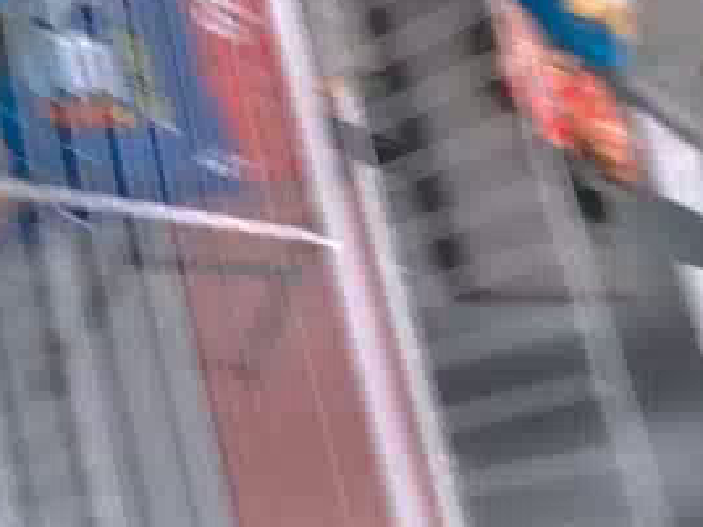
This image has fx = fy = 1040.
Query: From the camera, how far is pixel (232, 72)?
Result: Relative to the camera, pixel (232, 72) sits at a depth of 46.8 centimeters.
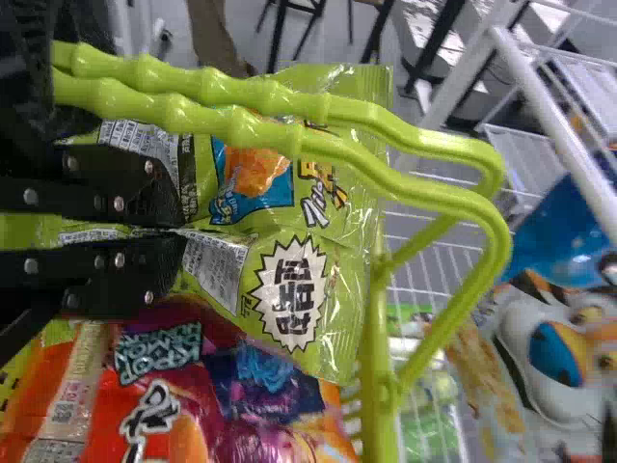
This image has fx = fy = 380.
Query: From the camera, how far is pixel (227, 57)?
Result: Relative to the camera, pixel (227, 57) sits at a depth of 149.6 centimeters.
